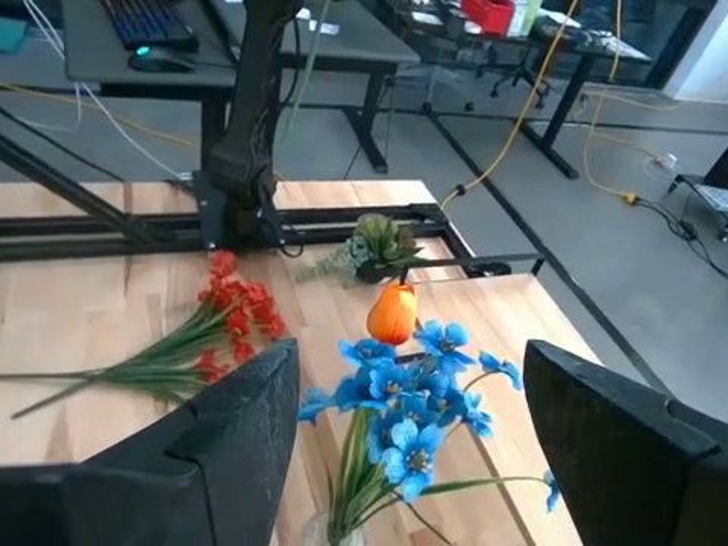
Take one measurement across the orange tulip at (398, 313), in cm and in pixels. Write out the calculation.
Actual span ≈ 2.9 cm
Opposite edges: (375, 305), (415, 320)
Span in pixels = √((415 − 375)² + (320 − 305)²) = 43 px
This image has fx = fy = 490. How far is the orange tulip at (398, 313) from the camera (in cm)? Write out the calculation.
Depth = focal length × actual span / span in pixels = 490 × 2.9 / 43 = 33.0 cm
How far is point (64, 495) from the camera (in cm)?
3.6
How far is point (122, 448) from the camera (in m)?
0.062
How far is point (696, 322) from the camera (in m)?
2.385
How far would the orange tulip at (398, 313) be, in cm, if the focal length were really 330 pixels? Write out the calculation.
Depth = focal length × actual span / span in pixels = 330 × 2.9 / 43 = 22.3 cm
